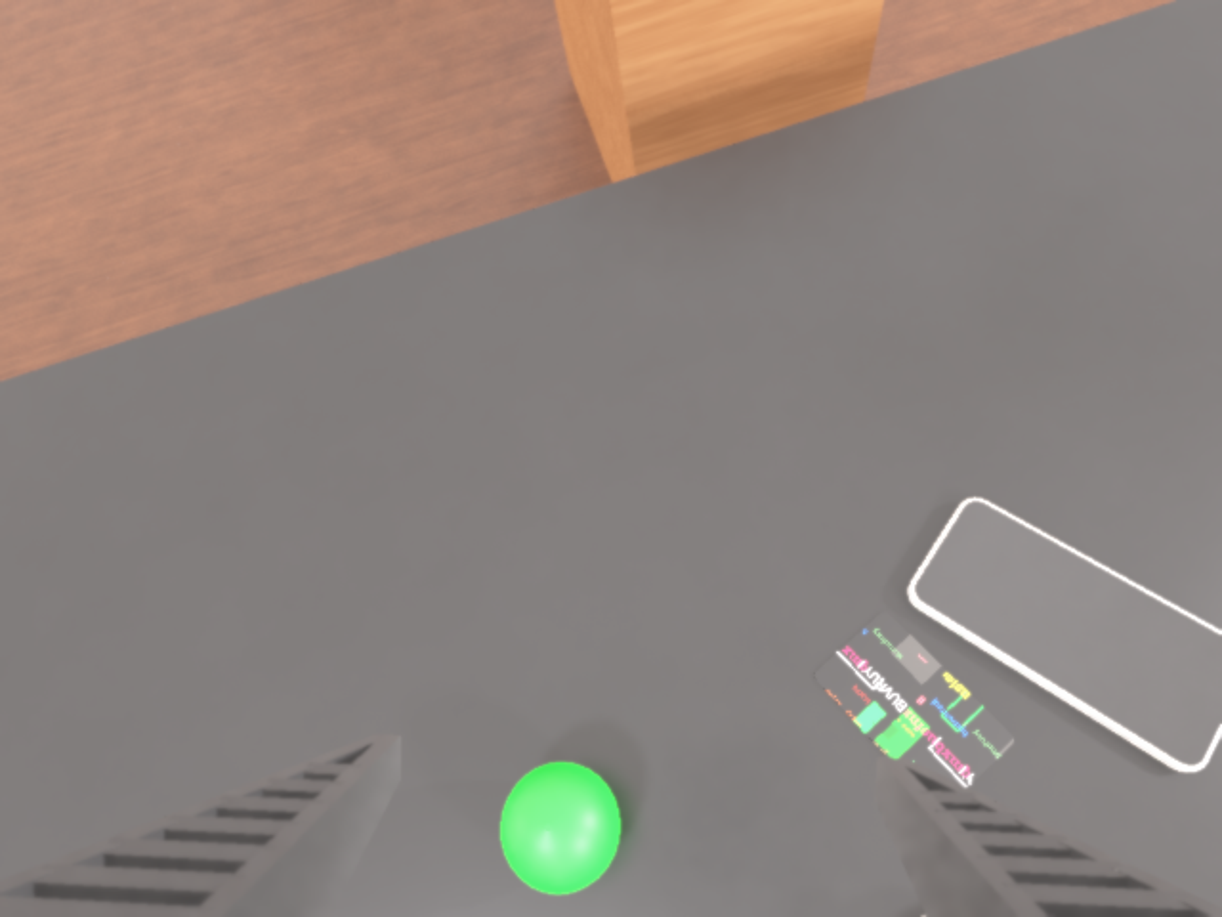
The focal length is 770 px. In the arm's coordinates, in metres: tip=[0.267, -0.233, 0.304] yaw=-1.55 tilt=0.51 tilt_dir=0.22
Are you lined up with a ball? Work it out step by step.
Ball: at (560, 828)
Spot straight below the gripper: (701, 792)
Error right in the picture ≈ -0.061 m
Error up in the picture ≈ -0.017 m
Picture right, in the arm's axes = (cos(yaw), sin(yaw)) = (cos(-1.55), sin(-1.55)) = (0.021, -1.000)
Picture up, in the arm's axes = (-sin(yaw), cos(yaw)) = (1.000, 0.021)
Move = error right * picture right + error up * picture up = -0.061 * (0.021, -1.000) + (-0.017) * (1.000, 0.021) = (-0.018, 0.061) m
New position = tip + move = (0.267, -0.233) + (-0.018, 0.061) = (0.249, -0.172) m
Length of the move = sqrt((-0.018)^2 + 0.061^2) = 0.064 m
Lined up (within 0.02 m)? 0.064 >= 0.02, so no
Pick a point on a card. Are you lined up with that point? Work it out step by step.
Card: at (911, 703)
Spot straight below the gripper: (701, 792)
Error right in the picture ≈ 0.107 m
Error up in the picture ≈ 0.047 m
Picture right, in the arm's axes = (cos(yaw), sin(yaw)) = (cos(-1.55), sin(-1.55)) = (0.021, -1.000)
Picture up, in the arm's axes = (-sin(yaw), cos(yaw)) = (1.000, 0.021)
Move = error right * picture right + error up * picture up = 0.107 * (0.021, -1.000) + 0.047 * (1.000, 0.021) = (0.049, -0.106) m
New position = tip + move = (0.267, -0.233) + (0.049, -0.106) = (0.316, -0.339) m
Length of the move = sqrt(0.049^2 + (-0.106)^2) = 0.117 m
Lined up (within 0.02 m)? 0.117 >= 0.02, so no
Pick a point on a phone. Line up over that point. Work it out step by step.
Phone: at (1077, 631)
Spot straight below the gripper: (701, 792)
Error right in the picture ≈ 0.191 m
Error up in the picture ≈ 0.083 m
Picture right, in the arm's axes = (cos(yaw), sin(yaw)) = (cos(-1.55), sin(-1.55)) = (0.021, -1.000)
Picture up, in the arm's axes = (-sin(yaw), cos(yaw)) = (1.000, 0.021)
Move = error right * picture right + error up * picture up = 0.191 * (0.021, -1.000) + 0.083 * (1.000, 0.021) = (0.087, -0.189) m
New position = tip + move = (0.267, -0.233) + (0.087, -0.189) = (0.354, -0.422) m
Length of the move = sqrt(0.087^2 + (-0.189)^2) = 0.208 m
Lined up already (within 0.02 m)? 0.208 >= 0.02, so no
